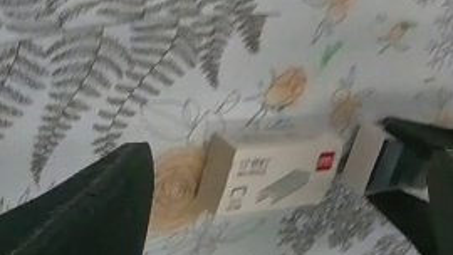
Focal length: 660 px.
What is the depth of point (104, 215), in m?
0.112
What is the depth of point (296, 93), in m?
0.262
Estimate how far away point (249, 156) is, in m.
0.241
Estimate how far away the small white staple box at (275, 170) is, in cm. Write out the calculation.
Physical size: about 5.6 cm
Endpoints: (203, 176), (337, 166)
Size in the image = sqrt((337 - 203)^2 + (176 - 166)^2) = 134 px
Depth = focal length * physical size / size in the image = 660 * 5.6 / 134 = 27.6 cm
